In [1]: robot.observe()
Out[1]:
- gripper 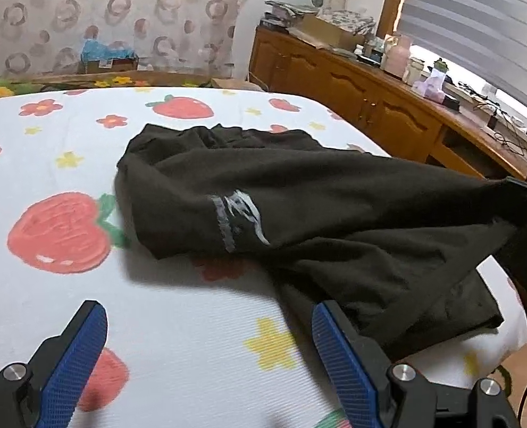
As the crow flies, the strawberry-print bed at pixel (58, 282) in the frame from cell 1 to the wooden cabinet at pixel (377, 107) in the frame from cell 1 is 1.554 meters.
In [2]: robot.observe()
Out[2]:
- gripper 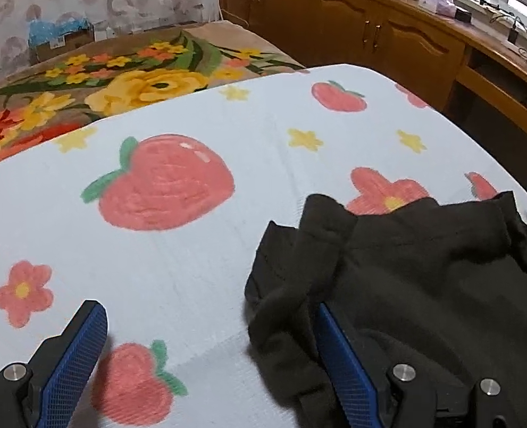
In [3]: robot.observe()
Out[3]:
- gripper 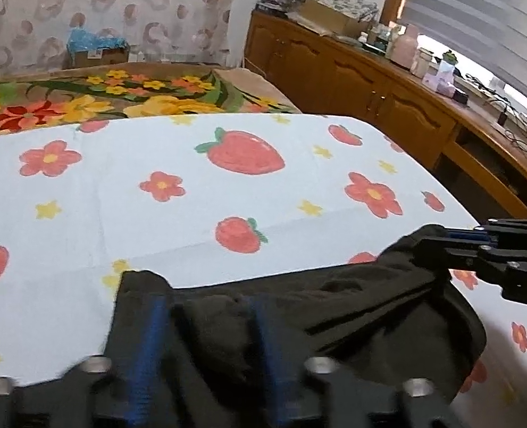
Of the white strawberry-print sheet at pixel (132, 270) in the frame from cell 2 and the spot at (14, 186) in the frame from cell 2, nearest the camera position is the white strawberry-print sheet at pixel (132, 270) in the frame from cell 2.
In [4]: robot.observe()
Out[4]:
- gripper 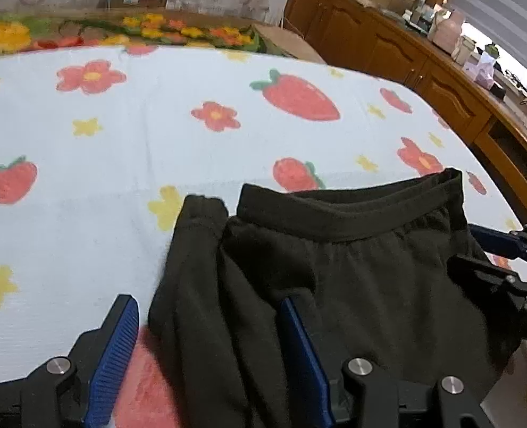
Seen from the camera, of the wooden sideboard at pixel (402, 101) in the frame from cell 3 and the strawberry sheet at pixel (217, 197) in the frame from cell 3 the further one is the wooden sideboard.
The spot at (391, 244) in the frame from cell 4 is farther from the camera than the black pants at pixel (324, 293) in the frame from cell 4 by 0.032 meters.
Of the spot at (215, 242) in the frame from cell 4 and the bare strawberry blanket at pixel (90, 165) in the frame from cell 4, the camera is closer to the spot at (215, 242) in the frame from cell 4.
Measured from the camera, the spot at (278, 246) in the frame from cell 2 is 0.140 meters away.
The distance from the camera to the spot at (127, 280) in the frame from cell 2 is 0.132 meters.
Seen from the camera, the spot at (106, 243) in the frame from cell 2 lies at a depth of 0.143 meters.
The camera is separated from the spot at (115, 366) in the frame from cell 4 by 0.082 meters.
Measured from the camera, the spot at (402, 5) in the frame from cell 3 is 1.549 meters away.
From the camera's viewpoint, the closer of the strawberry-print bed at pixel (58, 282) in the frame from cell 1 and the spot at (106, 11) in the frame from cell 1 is the strawberry-print bed at pixel (58, 282) in the frame from cell 1.
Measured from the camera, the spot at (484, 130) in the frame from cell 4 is 1.075 meters away.
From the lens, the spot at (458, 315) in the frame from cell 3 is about 0.187 meters away.
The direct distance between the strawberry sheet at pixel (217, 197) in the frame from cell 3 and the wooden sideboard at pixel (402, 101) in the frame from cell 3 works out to 1.339 meters.
